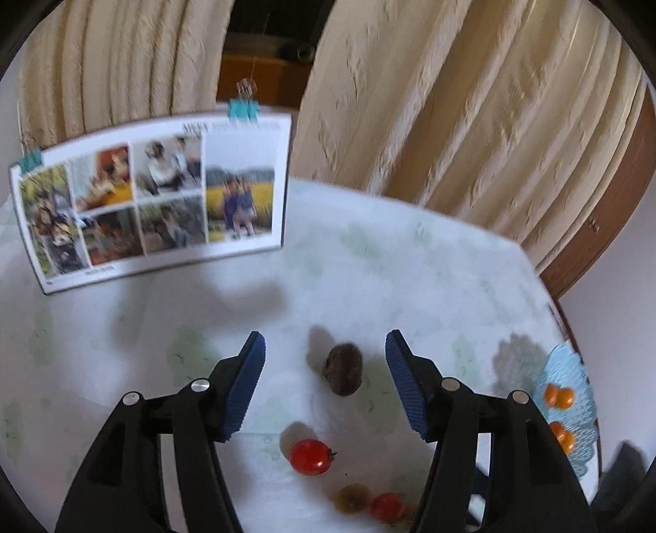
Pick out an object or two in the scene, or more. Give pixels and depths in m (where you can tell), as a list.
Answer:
- brownish fruit [351, 497]
- photo card [156, 197]: 0.176 m
- red tomato [311, 456]: 0.136 m

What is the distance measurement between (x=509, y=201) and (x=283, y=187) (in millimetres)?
776

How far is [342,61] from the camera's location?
1.208ft

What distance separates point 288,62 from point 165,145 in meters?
0.422

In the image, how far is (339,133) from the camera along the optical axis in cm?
50.0

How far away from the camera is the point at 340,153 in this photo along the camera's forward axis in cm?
53.3

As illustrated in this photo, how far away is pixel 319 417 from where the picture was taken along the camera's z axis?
17.5 centimetres

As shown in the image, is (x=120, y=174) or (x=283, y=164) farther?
(x=283, y=164)

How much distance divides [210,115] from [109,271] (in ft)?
0.573

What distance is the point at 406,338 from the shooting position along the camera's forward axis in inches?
9.70

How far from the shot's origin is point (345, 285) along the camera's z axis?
270mm

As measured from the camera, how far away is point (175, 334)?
182 mm

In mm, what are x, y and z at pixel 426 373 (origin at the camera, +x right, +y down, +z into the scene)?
(37, 37, 81)

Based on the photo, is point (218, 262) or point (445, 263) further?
point (445, 263)

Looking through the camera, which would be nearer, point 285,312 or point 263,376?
point 263,376

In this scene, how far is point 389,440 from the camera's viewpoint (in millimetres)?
174

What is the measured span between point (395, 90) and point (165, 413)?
0.540 metres

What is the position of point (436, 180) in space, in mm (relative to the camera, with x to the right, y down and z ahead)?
(259, -213, 525)
